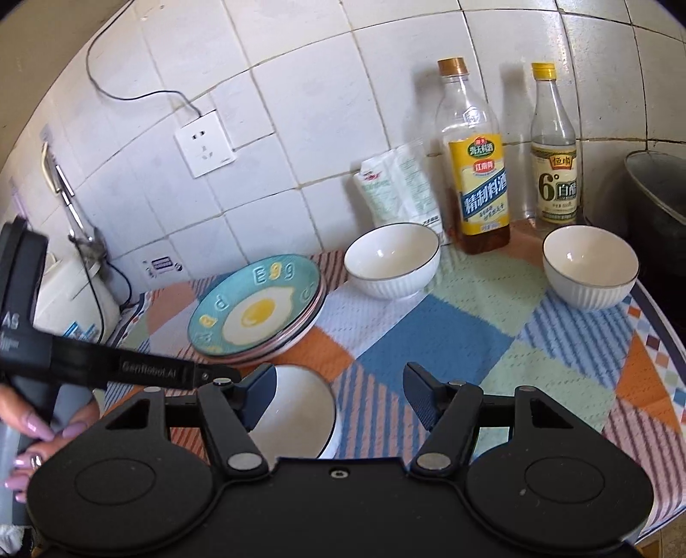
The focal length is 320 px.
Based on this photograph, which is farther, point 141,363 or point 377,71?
point 377,71

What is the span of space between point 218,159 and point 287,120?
133mm

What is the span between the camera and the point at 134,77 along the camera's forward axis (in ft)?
1.186

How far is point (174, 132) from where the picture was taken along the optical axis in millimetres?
433

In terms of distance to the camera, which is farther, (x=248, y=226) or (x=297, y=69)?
(x=248, y=226)

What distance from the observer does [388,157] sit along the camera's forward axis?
41.4cm

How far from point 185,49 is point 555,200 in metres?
0.581

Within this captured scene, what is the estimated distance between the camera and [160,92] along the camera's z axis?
384 mm

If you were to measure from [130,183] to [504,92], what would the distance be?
665mm

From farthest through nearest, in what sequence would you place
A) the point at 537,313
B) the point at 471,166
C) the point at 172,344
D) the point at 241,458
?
the point at 172,344 > the point at 471,166 > the point at 537,313 > the point at 241,458

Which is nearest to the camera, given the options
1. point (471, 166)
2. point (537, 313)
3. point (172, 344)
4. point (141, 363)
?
point (141, 363)

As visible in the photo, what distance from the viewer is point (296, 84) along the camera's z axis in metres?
0.373

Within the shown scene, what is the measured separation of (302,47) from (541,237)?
1.428ft

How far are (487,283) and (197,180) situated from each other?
48.4cm

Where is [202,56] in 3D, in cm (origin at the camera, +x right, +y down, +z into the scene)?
(-20.5, -36.2, 34.5)

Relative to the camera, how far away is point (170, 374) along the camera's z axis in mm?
232

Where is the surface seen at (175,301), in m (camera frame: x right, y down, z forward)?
(-0.336, 0.008, 0.599)

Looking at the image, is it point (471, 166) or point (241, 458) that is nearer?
point (241, 458)

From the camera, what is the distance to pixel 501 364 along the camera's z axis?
0.274 meters

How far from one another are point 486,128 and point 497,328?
0.781 ft

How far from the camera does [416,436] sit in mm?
250

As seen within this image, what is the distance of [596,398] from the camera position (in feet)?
0.669

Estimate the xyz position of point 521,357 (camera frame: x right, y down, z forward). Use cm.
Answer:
(17.9, 5.8, 27.1)
